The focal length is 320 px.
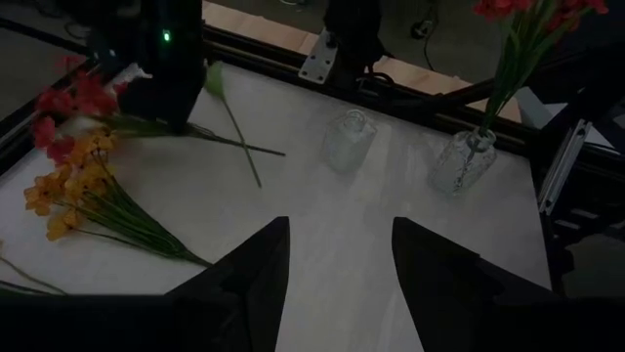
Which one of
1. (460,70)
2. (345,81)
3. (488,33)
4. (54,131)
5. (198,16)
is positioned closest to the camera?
(198,16)

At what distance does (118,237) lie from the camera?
14.59 inches

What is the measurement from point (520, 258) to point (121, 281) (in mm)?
515

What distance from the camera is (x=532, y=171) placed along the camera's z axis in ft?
1.817

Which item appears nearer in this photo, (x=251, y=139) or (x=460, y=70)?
(x=251, y=139)

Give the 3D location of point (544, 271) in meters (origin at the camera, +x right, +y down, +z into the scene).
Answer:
(0.321, 0.129, 0.437)

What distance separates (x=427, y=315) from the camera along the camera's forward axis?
0.264 ft

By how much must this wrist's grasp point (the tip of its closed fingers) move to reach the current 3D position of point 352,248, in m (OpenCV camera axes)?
(0.038, 0.072, 0.303)

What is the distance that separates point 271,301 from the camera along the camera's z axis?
81 millimetres

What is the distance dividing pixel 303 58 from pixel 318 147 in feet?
0.702

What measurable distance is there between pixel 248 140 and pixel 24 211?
0.941 ft

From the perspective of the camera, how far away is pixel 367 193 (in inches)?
18.49

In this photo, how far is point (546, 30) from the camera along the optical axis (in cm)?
29.8

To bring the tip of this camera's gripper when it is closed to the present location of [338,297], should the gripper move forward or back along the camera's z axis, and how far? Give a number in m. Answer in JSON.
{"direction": "forward", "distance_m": 0.263}

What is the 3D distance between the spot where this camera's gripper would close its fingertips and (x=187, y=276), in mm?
306

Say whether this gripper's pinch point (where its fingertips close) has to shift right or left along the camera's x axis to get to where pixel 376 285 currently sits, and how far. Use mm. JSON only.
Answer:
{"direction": "right", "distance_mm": 66}

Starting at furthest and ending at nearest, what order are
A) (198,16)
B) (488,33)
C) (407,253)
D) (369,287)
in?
(488,33) → (369,287) → (198,16) → (407,253)

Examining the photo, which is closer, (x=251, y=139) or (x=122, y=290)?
(x=122, y=290)

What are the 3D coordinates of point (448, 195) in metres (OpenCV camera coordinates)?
(0.209, 0.025, 0.493)

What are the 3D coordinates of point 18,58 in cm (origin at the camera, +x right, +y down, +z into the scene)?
(-160.3, -65.1, 169.4)

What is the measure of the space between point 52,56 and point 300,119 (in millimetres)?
1965

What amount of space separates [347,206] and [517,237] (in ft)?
0.851

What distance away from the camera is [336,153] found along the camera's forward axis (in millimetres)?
465

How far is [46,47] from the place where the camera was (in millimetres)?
1771

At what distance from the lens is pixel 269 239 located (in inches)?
3.41

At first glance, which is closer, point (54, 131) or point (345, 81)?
point (54, 131)

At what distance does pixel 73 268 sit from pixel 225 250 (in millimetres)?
161
